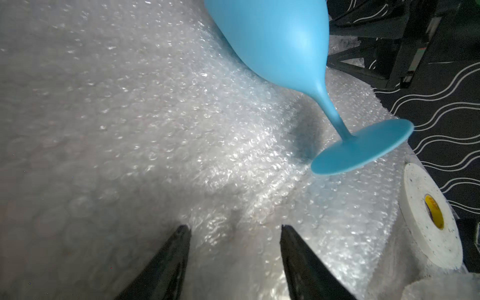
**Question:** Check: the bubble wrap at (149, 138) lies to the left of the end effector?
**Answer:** Yes.

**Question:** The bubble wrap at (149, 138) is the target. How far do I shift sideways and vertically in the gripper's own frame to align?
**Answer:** Left by 2.2 in and up by 1.7 in.

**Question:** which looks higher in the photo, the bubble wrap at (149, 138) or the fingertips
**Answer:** The bubble wrap at (149, 138).

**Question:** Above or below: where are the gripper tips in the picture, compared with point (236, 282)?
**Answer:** Above.

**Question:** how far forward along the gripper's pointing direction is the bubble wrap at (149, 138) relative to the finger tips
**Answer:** Approx. 1.3 in.

